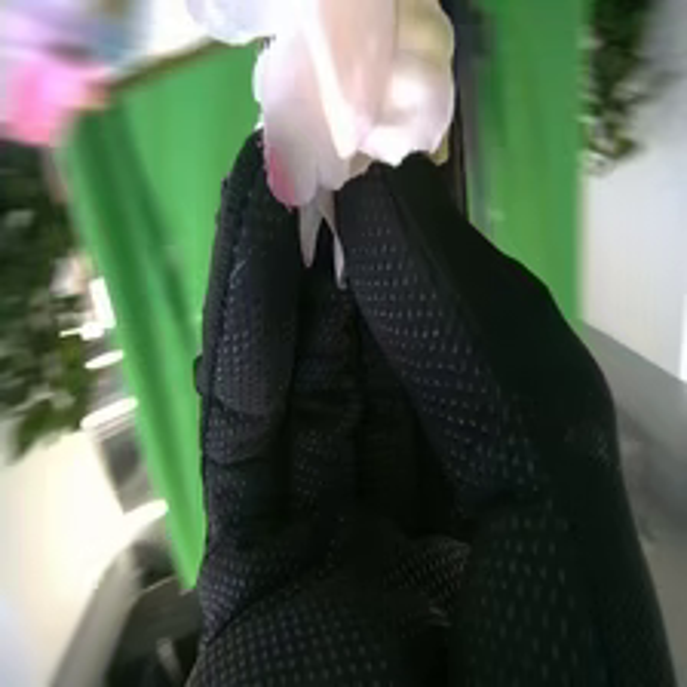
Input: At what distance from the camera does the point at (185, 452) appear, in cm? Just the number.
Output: 126.7
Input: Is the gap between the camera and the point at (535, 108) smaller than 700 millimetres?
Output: No
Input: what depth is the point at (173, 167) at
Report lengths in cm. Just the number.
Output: 115.2
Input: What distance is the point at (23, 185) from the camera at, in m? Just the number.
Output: 2.155
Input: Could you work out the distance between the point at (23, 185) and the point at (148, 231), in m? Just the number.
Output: 1.677
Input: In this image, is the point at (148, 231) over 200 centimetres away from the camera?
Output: No
